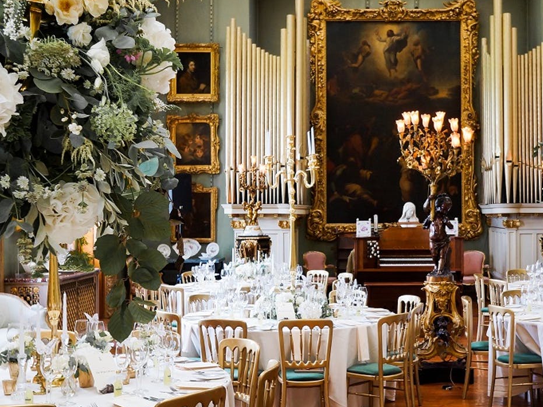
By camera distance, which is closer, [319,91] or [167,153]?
[167,153]

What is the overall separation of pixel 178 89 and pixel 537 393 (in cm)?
729

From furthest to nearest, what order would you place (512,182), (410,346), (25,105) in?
(512,182) → (410,346) → (25,105)

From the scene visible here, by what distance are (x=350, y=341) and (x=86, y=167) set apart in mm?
5239

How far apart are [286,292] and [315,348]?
43.5 inches

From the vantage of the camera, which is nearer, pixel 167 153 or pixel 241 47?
pixel 167 153

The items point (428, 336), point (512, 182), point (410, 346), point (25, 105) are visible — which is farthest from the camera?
point (512, 182)

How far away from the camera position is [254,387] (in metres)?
4.38

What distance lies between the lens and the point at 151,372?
14.7 feet

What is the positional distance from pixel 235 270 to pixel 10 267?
231cm

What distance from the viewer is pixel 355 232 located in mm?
12421

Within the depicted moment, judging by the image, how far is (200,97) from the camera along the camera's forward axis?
12031 mm

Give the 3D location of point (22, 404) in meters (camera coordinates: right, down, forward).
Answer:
(-1.14, 0.93, 3.77)

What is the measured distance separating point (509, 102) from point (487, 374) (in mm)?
4885

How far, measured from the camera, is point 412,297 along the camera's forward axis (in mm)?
7358

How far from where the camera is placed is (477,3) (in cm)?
1294

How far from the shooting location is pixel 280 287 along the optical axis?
25.3ft

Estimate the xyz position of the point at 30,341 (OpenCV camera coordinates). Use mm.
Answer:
(-1261, 731, 4304)

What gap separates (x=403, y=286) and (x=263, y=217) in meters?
2.29

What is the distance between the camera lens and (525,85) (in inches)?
457

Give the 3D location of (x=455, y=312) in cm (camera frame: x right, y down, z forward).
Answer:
(193, 114, 814)

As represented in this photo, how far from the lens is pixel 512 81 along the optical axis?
11604 mm

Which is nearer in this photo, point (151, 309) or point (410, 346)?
point (151, 309)
